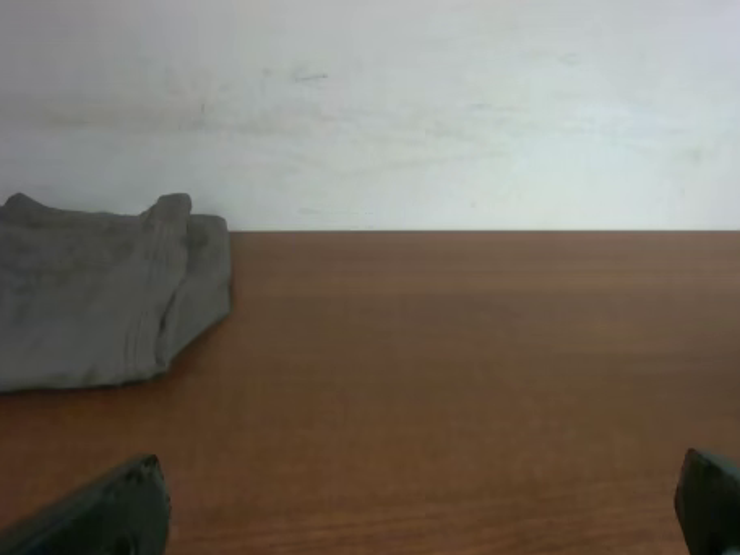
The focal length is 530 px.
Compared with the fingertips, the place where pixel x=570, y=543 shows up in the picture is lower.
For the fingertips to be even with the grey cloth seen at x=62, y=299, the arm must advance 11.8 inches.
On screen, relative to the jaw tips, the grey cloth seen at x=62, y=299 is higher.
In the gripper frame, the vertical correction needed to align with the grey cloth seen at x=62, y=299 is 4.5 inches down.
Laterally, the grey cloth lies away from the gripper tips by 11.4 inches left.
